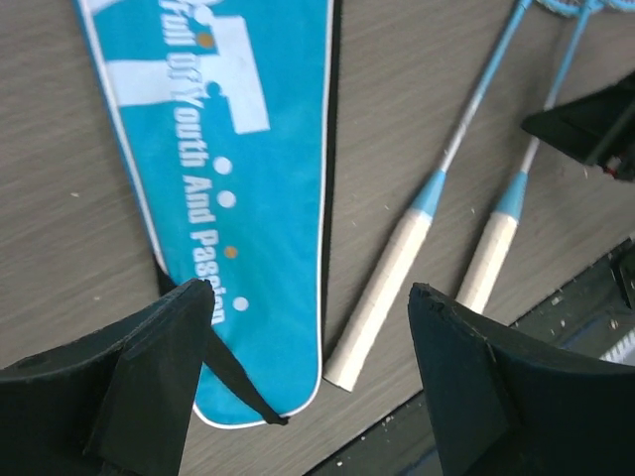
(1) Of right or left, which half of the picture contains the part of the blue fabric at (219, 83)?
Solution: left
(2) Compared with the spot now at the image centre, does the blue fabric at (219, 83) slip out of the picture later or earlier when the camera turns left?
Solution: later
